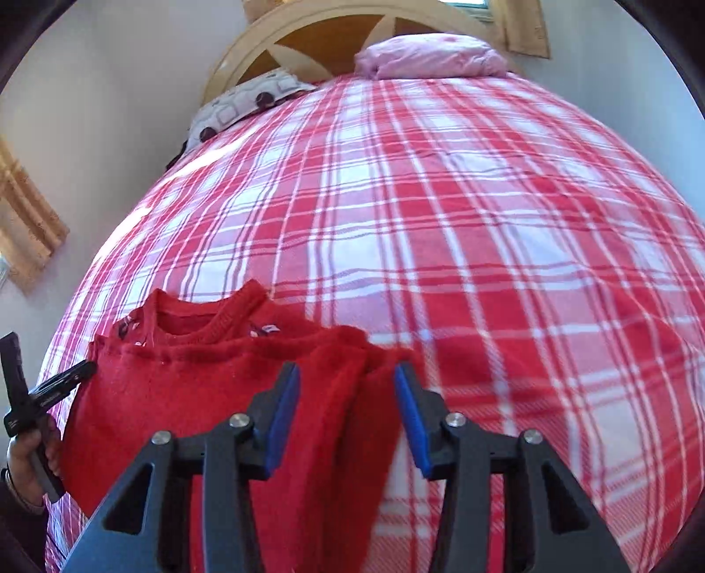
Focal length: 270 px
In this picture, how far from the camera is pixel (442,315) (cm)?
approx. 17.3cm
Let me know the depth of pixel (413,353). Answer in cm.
approx. 16.6cm
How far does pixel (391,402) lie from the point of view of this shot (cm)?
approx. 13.1cm
